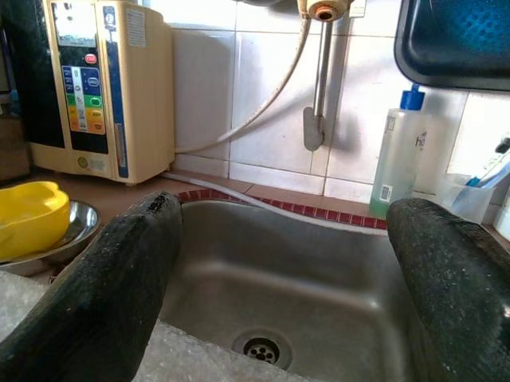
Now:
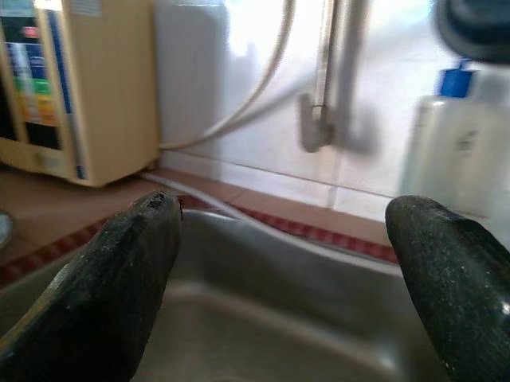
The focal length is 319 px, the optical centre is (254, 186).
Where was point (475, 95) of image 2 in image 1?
[423, 108]
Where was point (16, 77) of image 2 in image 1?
[69, 94]
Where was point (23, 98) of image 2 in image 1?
[74, 111]
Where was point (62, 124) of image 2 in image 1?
[108, 132]
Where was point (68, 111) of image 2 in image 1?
[117, 122]
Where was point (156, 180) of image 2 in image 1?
[178, 178]
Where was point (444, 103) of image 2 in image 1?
[403, 114]
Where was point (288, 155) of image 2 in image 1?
[288, 155]
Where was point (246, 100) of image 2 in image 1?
[257, 112]
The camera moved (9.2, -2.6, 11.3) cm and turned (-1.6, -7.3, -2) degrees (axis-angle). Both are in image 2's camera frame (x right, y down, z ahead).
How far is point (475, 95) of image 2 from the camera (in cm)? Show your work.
Match in image 1: (423, 108)
Lens distortion: small
With the camera's turn undone = (423, 108) rotated by (1.6, 7.3, 2) degrees = (484, 99)
Disparity in x = 484 − 475 = 9 px, too small to triangulate
Depth by eye ≈ 35.4 cm
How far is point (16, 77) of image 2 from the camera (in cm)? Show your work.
Match in image 1: (69, 94)
Lens distortion: small
With the camera's turn undone = (69, 94) rotated by (1.6, 7.3, 2) degrees = (122, 85)
Disparity in x = 122 − 16 = 106 px
Pixels from centre = 122 − 254 = -132 px
Depth = (focal length × move right − pixels from centre × move ahead) ÷ disparity = (319 × 9.2 − (-132) × 11.3) ÷ 106 = (2934.8 − (-1491.6)) ÷ 106 = 4426.4 ÷ 106 = 41.8 cm
